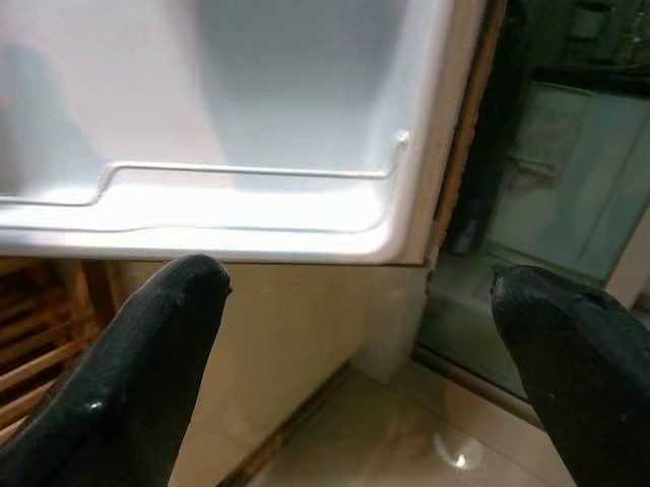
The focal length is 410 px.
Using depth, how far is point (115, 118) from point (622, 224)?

They're about 873 millimeters apart.

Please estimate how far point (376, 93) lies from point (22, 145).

I get 249 millimeters.

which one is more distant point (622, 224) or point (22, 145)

Point (622, 224) is further.

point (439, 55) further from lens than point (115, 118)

No.

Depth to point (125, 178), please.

Roughly 301 millimeters from the viewpoint.

